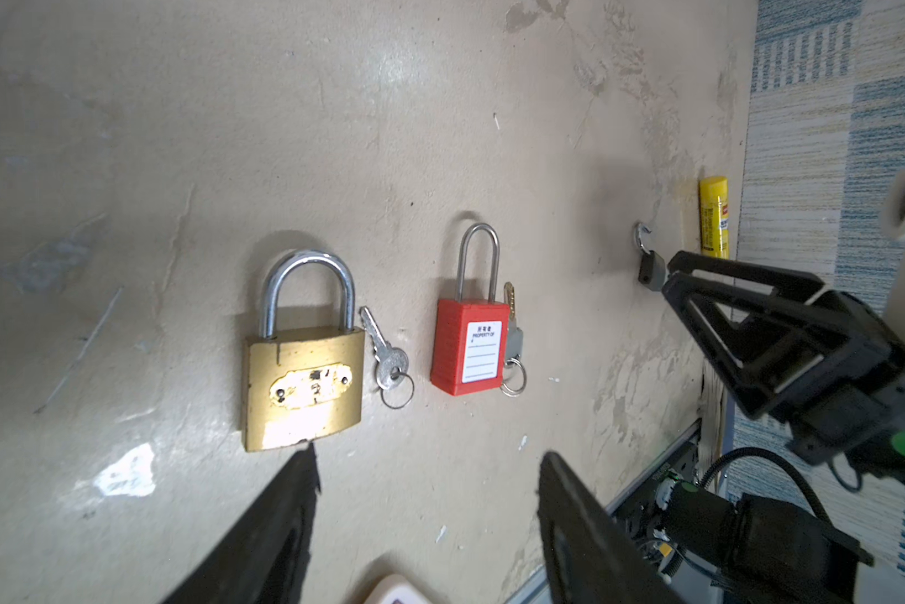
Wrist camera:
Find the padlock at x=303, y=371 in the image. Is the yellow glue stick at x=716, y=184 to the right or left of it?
right
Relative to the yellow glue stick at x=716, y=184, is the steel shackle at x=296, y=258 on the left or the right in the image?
left
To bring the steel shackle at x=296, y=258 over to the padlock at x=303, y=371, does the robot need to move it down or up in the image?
down
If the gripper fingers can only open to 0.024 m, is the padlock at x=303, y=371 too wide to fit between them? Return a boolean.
true
